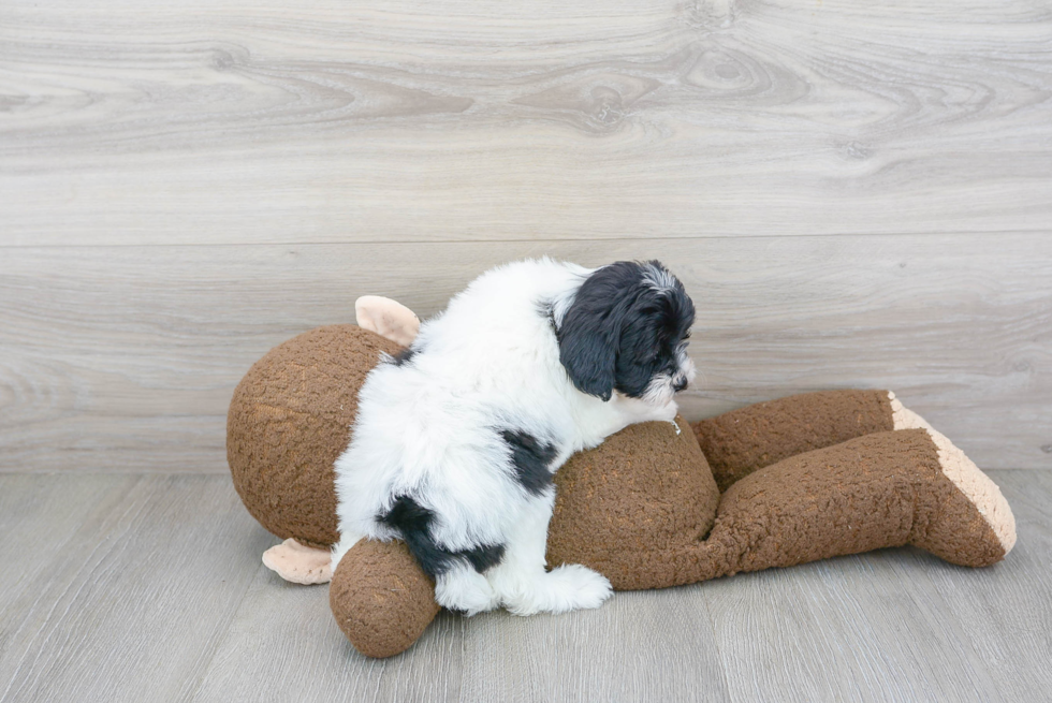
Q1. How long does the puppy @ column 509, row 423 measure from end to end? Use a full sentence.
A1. The maximum extent of the puppy @ column 509, row 423 is roughly 34.6cm.

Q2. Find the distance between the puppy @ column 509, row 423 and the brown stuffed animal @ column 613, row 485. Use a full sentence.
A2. Taking depth into account, the puppy @ column 509, row 423 and the brown stuffed animal @ column 613, row 485 are 12.3cm apart.

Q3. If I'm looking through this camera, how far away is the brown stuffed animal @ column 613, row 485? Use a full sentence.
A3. From the look of it, the brown stuffed animal @ column 613, row 485 is 94.8cm from the camera.

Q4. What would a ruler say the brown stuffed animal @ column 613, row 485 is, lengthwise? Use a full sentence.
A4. The length of the brown stuffed animal @ column 613, row 485 is about 65.4cm.

